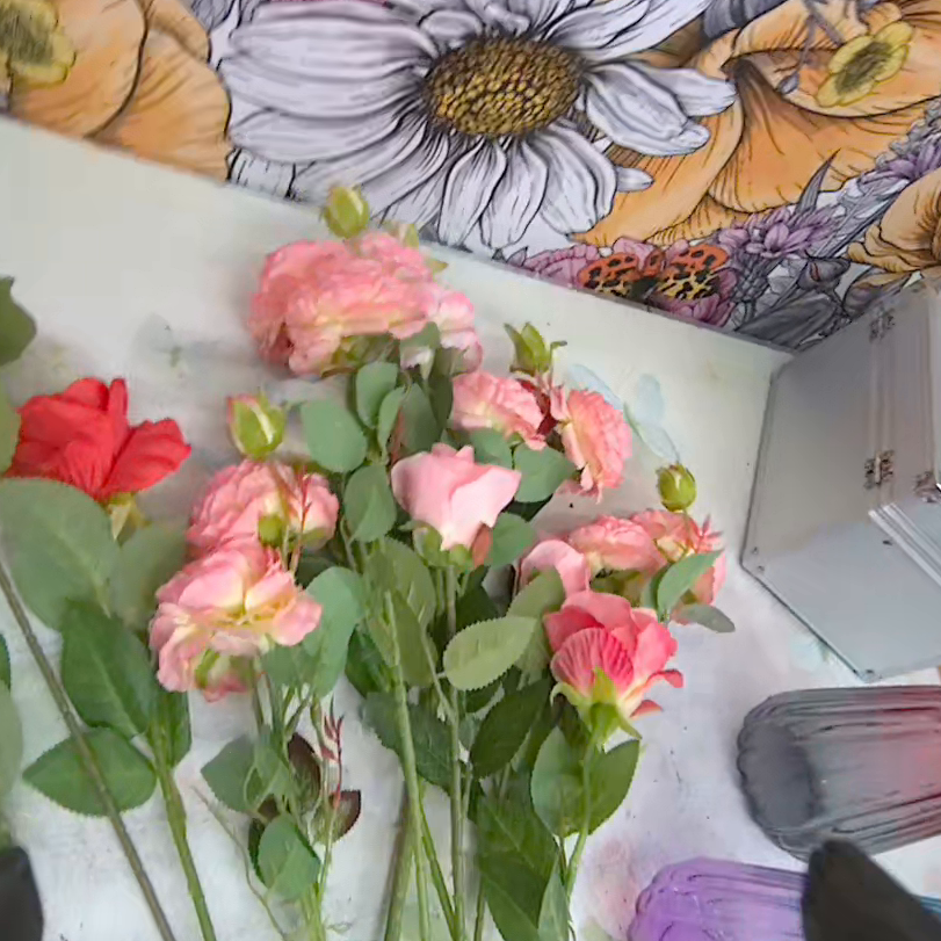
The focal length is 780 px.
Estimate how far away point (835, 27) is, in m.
0.507
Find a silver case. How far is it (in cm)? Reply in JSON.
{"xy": [909, 549], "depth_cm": 56.2}
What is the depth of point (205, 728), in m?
0.370
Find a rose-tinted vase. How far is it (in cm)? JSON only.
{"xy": [877, 767], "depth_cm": 47.3}
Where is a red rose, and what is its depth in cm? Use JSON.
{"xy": [80, 442], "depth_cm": 34.5}
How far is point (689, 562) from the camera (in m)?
0.476
